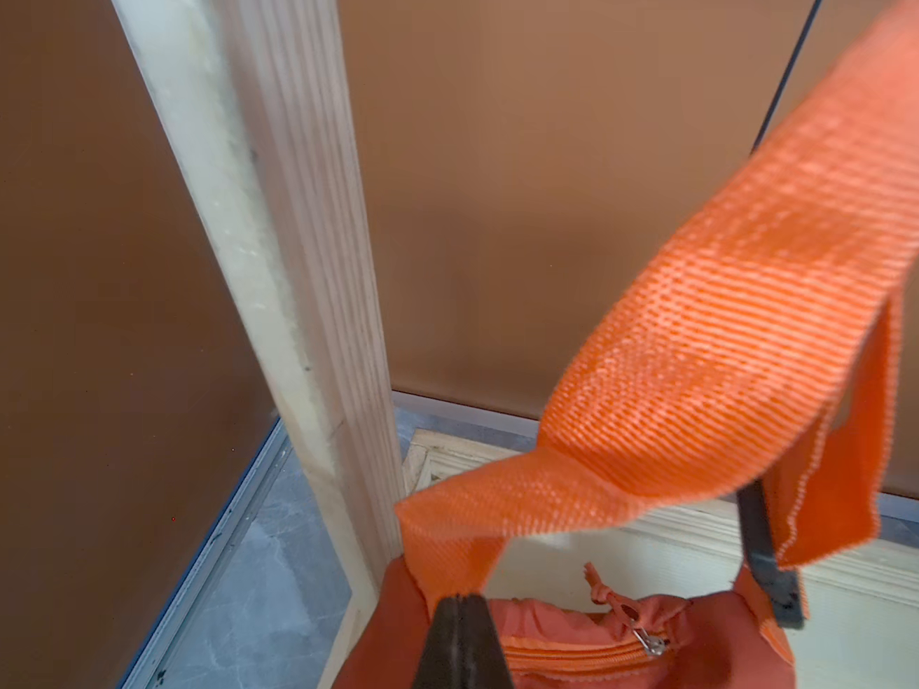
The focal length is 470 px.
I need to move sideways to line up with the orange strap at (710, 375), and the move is 3.9 centimetres right.
